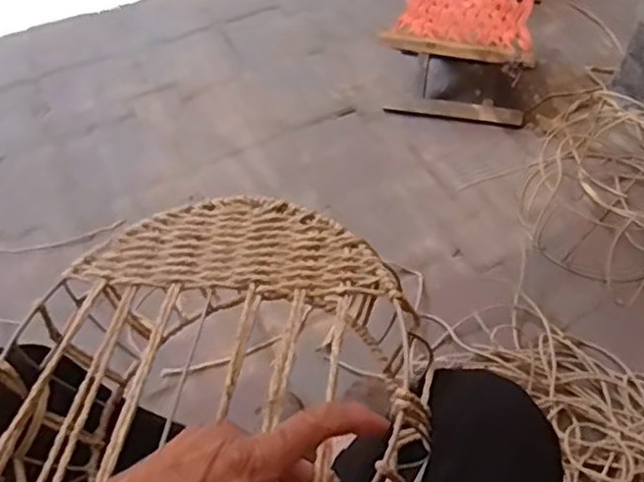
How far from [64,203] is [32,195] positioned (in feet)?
0.202

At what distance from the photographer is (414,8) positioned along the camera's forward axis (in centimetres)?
124.6

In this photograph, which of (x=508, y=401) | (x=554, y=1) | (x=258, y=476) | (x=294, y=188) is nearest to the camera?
(x=258, y=476)

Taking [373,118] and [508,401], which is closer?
[508,401]

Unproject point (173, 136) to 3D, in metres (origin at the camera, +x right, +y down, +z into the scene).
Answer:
(-0.296, -0.213, 1.348)

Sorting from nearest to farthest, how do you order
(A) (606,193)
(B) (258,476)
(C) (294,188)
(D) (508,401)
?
(B) (258,476) < (D) (508,401) < (A) (606,193) < (C) (294,188)

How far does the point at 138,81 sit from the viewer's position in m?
1.411

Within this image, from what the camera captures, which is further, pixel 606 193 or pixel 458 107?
pixel 458 107

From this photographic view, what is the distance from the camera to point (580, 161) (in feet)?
3.867

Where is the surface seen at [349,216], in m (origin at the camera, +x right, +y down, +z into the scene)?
(0.049, -0.042, 1.082)

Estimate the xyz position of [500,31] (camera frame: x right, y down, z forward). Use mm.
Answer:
(340, -397, 1188)

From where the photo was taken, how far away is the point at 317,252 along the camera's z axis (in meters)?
0.466

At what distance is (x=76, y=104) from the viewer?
1.399 m

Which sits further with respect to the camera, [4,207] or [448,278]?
[4,207]

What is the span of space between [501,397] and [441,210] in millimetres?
743

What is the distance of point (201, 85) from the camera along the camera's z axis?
55.30 inches

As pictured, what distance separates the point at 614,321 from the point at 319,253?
2.374 ft

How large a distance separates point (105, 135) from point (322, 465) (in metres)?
1.122

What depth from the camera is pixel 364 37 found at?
1.470 meters

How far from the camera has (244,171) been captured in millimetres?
1315

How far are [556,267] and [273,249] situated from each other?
723 millimetres

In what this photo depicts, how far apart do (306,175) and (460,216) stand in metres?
0.314

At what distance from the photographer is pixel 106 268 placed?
0.504 m
